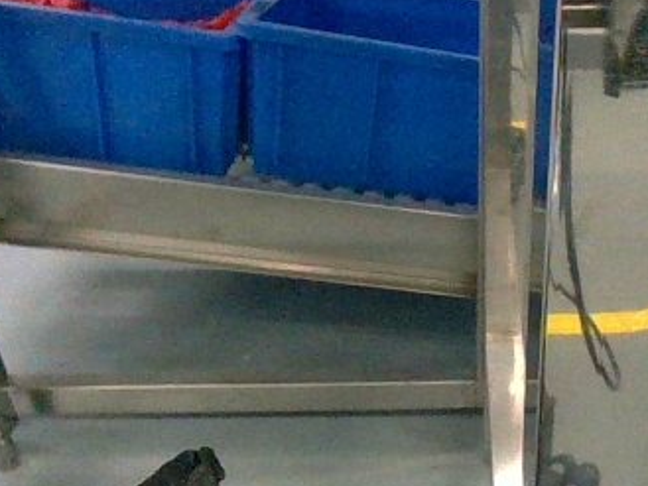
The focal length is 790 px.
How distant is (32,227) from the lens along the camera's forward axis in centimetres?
94.8

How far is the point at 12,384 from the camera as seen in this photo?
991mm

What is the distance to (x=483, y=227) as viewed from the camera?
0.752 meters

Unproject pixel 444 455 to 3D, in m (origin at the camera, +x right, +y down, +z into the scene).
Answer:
(0.142, 0.253, 0.912)

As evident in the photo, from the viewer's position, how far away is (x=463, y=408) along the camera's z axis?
0.978 m

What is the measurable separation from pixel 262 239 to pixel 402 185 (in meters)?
0.169

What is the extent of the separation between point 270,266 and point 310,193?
103 millimetres

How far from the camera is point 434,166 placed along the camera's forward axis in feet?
2.938

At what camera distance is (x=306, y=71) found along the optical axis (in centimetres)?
85.4

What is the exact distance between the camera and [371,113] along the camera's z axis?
0.871 m

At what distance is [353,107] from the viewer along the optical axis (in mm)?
869

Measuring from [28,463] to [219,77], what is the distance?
1.655ft

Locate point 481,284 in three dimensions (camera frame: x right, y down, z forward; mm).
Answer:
(160, 42, 790)

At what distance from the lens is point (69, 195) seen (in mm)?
918

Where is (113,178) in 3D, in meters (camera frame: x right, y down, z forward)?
(-0.221, -0.068, 0.898)
